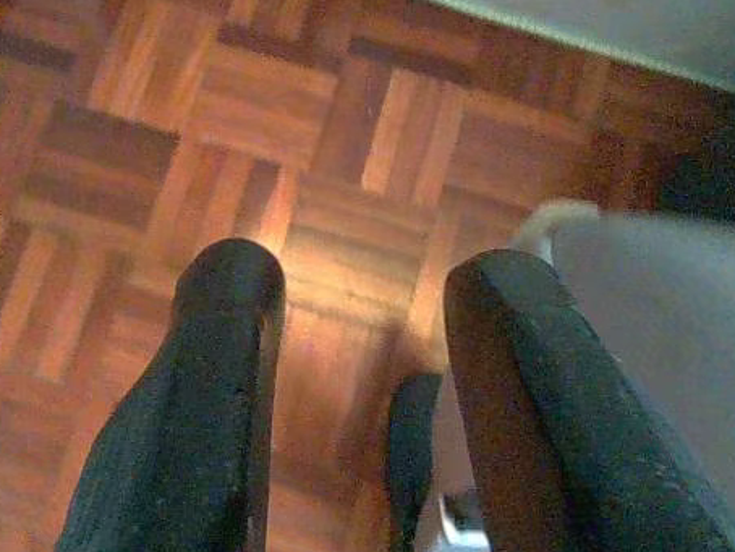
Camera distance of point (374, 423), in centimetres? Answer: 59.1 centimetres
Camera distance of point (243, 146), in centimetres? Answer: 61.4 centimetres
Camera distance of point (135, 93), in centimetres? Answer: 61.2 centimetres
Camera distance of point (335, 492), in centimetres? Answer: 57.9 centimetres
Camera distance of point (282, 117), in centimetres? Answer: 62.1 centimetres
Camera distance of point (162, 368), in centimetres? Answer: 6.9 centimetres
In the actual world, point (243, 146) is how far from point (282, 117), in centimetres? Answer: 4.7 centimetres
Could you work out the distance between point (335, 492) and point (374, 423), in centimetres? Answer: 6.8 centimetres
